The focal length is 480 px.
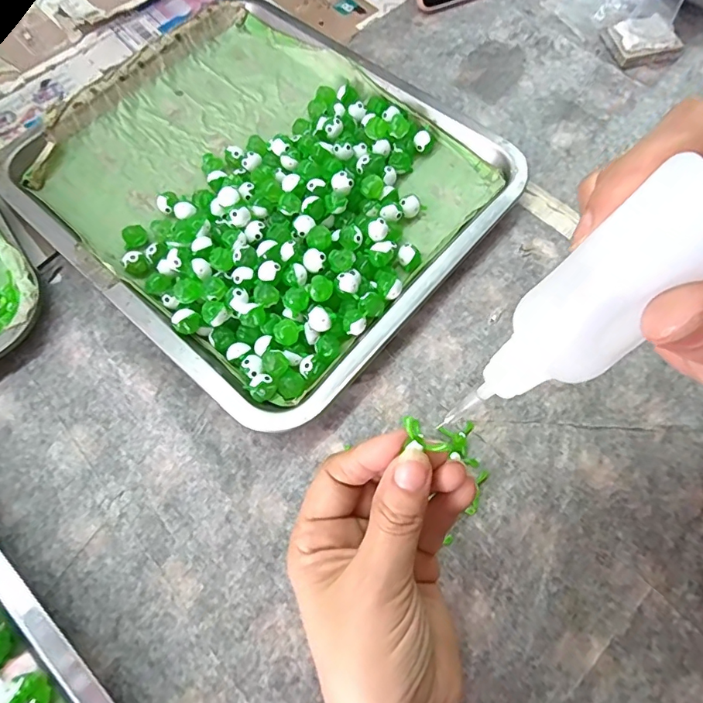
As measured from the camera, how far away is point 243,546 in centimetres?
26.2

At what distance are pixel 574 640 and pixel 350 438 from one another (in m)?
0.150

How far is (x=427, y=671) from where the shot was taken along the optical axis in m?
0.177

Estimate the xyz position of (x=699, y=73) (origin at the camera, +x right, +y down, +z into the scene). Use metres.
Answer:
(0.276, -0.220, 0.370)

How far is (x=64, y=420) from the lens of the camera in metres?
0.294

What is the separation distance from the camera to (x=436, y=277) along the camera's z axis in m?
0.291

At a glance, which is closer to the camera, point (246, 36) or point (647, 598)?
point (647, 598)

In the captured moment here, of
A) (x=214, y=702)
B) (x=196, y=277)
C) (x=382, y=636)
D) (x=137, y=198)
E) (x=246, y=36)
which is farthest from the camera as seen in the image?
(x=246, y=36)

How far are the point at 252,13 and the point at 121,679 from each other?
47.6 centimetres

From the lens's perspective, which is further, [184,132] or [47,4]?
[47,4]

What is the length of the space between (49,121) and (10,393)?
0.206 m

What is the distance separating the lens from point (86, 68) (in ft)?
1.331

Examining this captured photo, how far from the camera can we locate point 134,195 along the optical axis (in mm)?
352

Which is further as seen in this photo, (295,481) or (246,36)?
(246,36)

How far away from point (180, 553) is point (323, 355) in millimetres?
134

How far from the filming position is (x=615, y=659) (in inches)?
9.22

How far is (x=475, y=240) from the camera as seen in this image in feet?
0.998

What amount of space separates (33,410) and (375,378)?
21.2cm

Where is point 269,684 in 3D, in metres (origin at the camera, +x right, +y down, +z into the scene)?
(-0.040, 0.162, 0.238)

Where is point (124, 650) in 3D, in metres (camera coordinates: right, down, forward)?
(-0.116, 0.152, 0.248)

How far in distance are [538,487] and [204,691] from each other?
0.200 meters

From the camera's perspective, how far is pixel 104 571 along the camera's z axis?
0.859 ft

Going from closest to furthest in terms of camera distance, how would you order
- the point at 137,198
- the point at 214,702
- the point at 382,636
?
the point at 382,636 → the point at 214,702 → the point at 137,198
